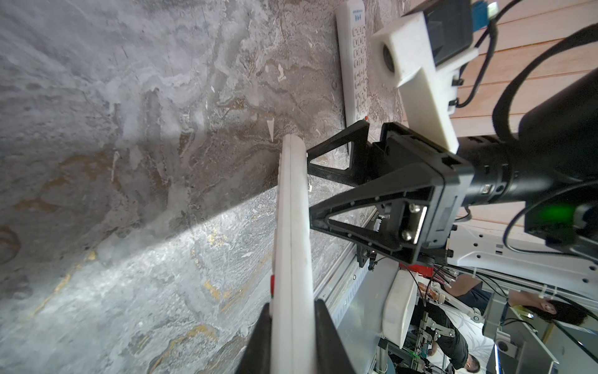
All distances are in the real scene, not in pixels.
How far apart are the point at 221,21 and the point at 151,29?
0.05 m

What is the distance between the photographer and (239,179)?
175 millimetres

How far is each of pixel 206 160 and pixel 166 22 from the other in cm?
7.7

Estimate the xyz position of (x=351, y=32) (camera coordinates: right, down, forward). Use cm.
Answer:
(7.0, -17.8, 24.7)

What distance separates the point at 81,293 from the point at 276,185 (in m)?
0.15

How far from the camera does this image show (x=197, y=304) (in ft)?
0.52

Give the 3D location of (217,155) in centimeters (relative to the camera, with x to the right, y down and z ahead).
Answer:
(-5.6, -2.6, 15.6)

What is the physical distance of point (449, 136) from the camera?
14.0 centimetres

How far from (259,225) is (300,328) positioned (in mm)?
134

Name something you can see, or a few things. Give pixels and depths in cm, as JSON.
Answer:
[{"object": "remote control", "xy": [293, 227], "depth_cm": 10.5}]

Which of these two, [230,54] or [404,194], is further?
[230,54]

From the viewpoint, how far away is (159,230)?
131 millimetres

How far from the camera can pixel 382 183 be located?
0.436 feet

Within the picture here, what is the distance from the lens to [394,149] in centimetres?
16.7

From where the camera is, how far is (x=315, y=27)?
228mm

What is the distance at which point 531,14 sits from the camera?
1.505 feet

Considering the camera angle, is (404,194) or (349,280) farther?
(349,280)

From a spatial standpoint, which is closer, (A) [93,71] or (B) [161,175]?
(A) [93,71]
